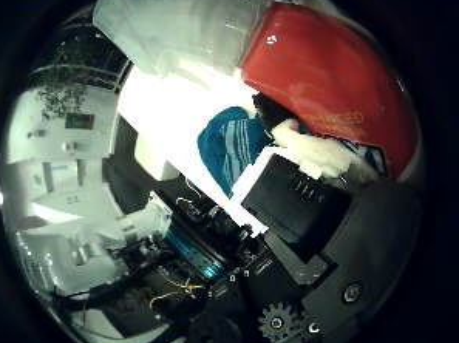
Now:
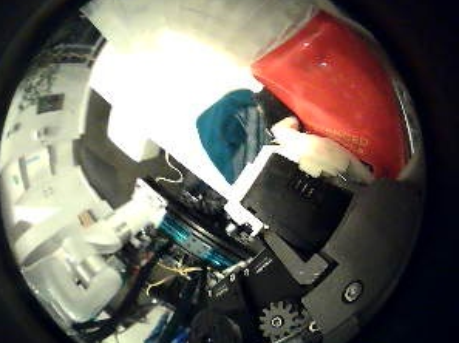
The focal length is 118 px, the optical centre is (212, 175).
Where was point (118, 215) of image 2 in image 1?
[128, 218]
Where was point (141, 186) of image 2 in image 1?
[153, 197]
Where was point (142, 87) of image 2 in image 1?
[157, 114]
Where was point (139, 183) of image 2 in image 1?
[152, 194]
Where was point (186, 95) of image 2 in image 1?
[189, 118]
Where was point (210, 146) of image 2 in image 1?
[208, 158]
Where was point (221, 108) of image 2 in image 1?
[209, 125]
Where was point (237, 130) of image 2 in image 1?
[220, 140]
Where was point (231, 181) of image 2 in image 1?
[226, 189]
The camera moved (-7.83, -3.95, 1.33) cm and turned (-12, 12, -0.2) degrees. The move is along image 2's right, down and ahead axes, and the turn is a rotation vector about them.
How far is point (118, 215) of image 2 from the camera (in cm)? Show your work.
Same point in image 1: (128, 218)
Lens distortion: too large to triangulate
Estimated depth ≈ 27.9 cm
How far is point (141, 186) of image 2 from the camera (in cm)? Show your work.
Same point in image 1: (153, 197)
Lens distortion: too large to triangulate
Estimated depth ≈ 38.0 cm
